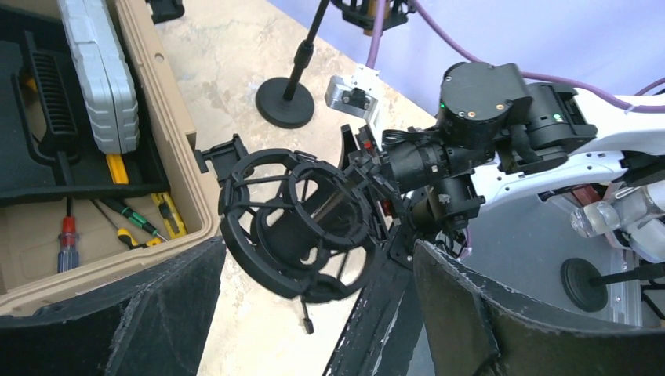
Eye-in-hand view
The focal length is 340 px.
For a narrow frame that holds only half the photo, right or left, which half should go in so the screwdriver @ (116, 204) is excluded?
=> Right.
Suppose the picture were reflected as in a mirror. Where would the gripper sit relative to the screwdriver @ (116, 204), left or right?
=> Left.
